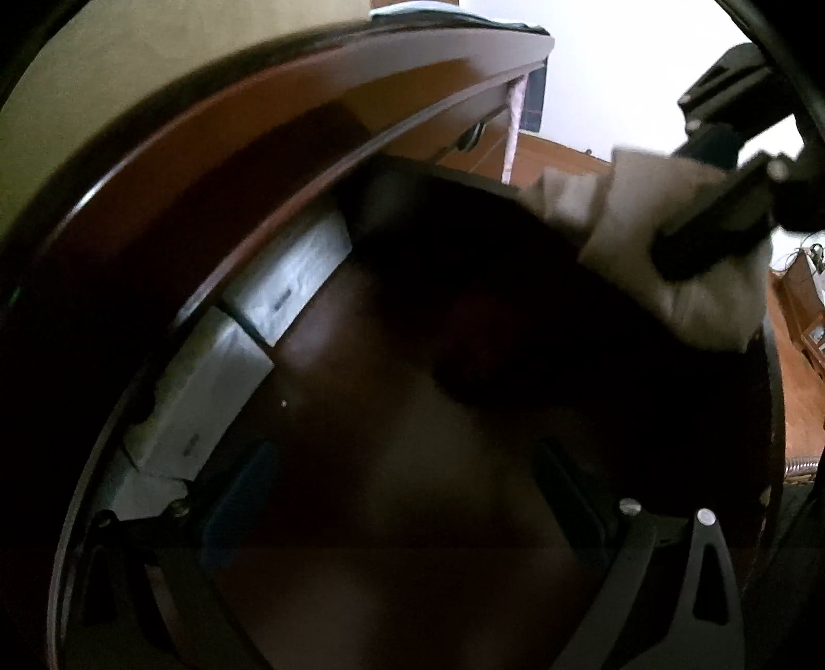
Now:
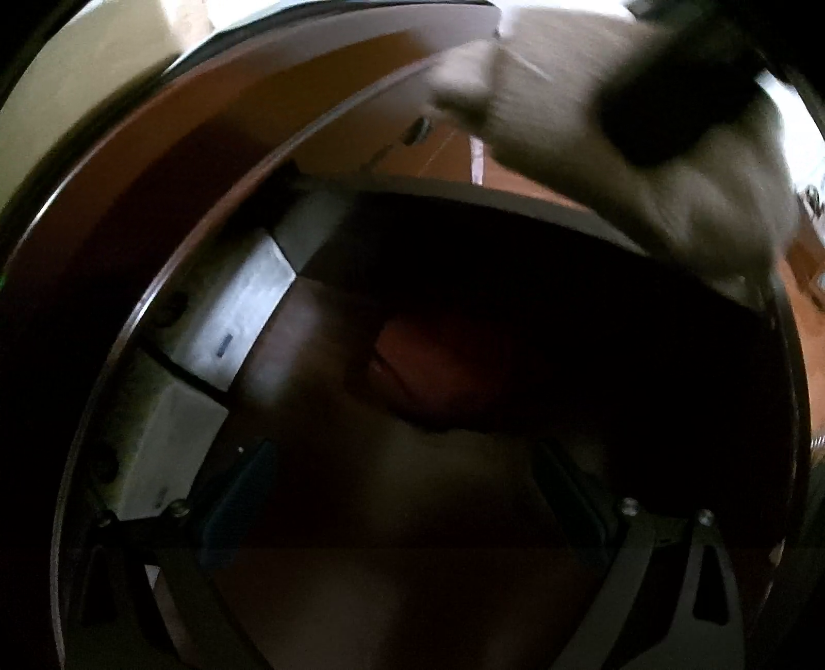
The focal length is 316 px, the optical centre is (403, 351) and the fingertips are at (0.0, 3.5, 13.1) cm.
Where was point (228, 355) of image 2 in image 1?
[282, 310]
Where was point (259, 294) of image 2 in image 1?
[321, 257]
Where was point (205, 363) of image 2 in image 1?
[262, 313]
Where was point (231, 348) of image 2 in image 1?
[287, 303]
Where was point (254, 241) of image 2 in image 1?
[327, 207]
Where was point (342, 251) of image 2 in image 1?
[399, 224]
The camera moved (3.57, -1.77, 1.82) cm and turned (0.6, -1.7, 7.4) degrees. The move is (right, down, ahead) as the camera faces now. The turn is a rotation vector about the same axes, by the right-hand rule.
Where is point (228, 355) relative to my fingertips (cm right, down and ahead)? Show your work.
Match in image 1: (282, 310)
Lens distortion: too large to triangulate
Depth ≈ 17.4 cm
Right of the camera ≈ -10.9 cm
Down from the camera ≈ 0.2 cm
Offset = (right, down, depth) − fingertips = (-10.9, 0.2, 17.4) − (0.0, 3.5, 13.1) = (-10.9, -3.3, 4.3) cm
Is that point where the fingertips would close? no
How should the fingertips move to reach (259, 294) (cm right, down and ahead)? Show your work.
Match in image 1: (321, 257)
Lens distortion: too large to triangulate
Depth ≈ 18.3 cm
Right of the camera ≈ -9.2 cm
Down from the camera ≈ -3.7 cm
Offset = (right, down, depth) − fingertips = (-9.2, -3.7, 18.3) − (0.0, 3.5, 13.1) = (-9.2, -7.2, 5.2) cm
Is that point where the fingertips would close? no
